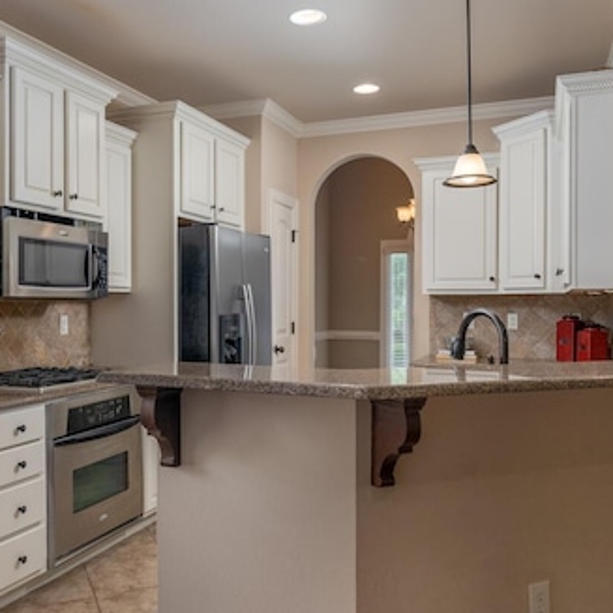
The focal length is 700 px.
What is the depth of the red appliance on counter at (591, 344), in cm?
422.7
